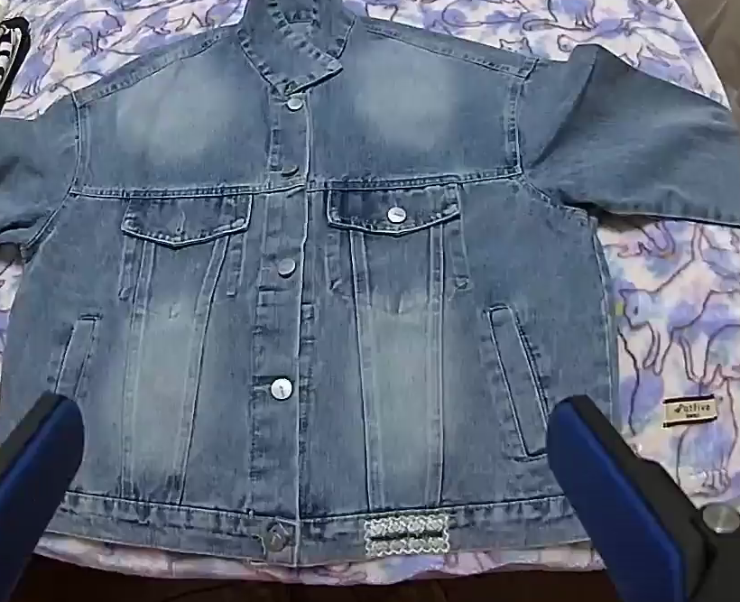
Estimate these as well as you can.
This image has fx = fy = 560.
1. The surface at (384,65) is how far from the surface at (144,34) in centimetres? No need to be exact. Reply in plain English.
Looks like 34 cm.
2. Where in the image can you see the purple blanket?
(720,330)
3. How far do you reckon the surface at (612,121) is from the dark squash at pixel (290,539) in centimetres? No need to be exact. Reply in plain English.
I don't see the dark squash anywhere in the frame.
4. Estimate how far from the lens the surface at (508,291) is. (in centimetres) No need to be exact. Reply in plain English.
It's about 47 cm away.
